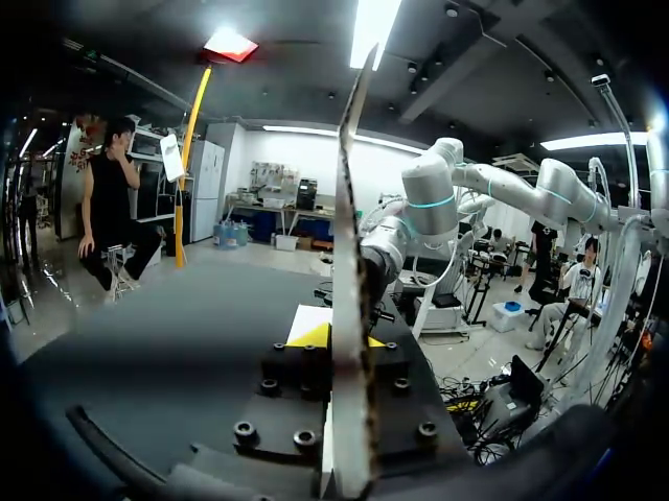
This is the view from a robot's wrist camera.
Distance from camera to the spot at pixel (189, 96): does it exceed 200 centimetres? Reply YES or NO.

YES

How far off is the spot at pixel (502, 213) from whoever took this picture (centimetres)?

Its depth is about 477 centimetres.

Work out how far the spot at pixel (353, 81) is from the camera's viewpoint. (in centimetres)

Roughly 315 centimetres.

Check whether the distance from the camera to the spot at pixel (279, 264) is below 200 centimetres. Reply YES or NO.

NO

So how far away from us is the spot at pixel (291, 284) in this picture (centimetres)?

Around 64 centimetres.

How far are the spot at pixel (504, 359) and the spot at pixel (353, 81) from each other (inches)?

The distance is about 177 inches.

